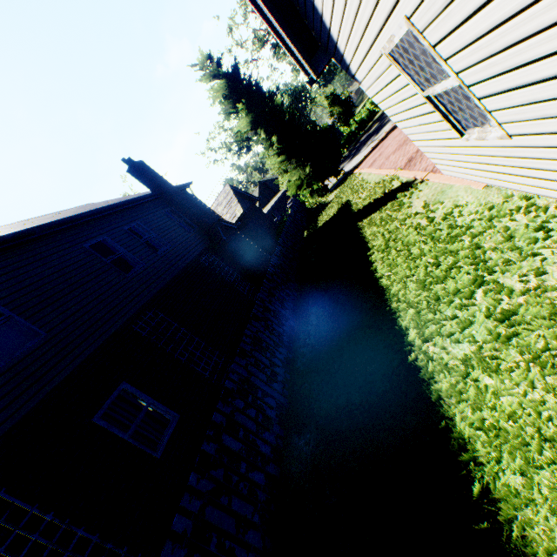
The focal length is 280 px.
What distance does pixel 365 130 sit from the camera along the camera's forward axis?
114ft

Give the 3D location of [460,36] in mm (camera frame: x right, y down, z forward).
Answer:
(1446, -1923, 2209)

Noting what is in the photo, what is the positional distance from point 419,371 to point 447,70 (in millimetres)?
3004

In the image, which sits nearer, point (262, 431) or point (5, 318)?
point (262, 431)

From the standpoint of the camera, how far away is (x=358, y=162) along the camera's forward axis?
2503 cm

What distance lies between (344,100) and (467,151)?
35.2m

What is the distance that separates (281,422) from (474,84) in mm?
5006

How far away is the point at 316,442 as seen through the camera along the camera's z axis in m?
3.57

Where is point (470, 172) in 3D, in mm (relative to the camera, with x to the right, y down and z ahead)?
(3125, -1722, 4535)

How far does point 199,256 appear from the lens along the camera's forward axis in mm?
12477

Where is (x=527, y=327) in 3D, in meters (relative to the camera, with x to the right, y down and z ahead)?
(2.14, 0.42, 2.39)

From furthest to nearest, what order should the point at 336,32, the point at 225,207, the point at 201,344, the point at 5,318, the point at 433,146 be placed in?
the point at 225,207
the point at 201,344
the point at 5,318
the point at 433,146
the point at 336,32

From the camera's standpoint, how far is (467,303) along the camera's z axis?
3.02 meters

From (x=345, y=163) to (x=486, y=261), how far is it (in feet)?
104

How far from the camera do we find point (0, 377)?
5145 mm

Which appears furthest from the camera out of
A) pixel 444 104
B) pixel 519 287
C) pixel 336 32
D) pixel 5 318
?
pixel 5 318

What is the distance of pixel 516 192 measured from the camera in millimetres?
3766

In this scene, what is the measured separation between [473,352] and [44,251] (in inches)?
381

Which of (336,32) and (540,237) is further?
(336,32)

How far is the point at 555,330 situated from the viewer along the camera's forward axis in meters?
2.24

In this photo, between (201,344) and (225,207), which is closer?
(201,344)

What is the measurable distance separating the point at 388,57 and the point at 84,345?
792 centimetres

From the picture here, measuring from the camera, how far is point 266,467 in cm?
389
